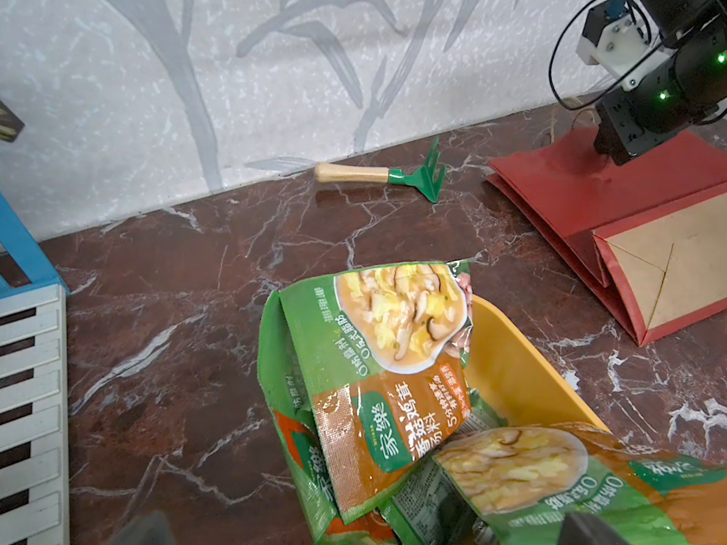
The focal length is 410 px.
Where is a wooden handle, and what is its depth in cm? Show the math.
Position in the image: (330, 174)
Endpoints: (314, 172), (388, 173)
Size in pixels = √((388 − 314)² + (173 − 172)²) = 74 px
Real size ≈ 8.9 cm
Distance from the camera = focal length × real size / size in pixels = 410 × 8.9 / 74 = 49.3 cm
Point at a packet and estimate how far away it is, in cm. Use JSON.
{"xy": [676, 502], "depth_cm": 16.2}
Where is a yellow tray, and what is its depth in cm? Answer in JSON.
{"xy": [513, 375], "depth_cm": 30.7}
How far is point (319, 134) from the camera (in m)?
0.544
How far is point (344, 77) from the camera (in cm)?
51.1
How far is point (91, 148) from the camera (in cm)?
43.1
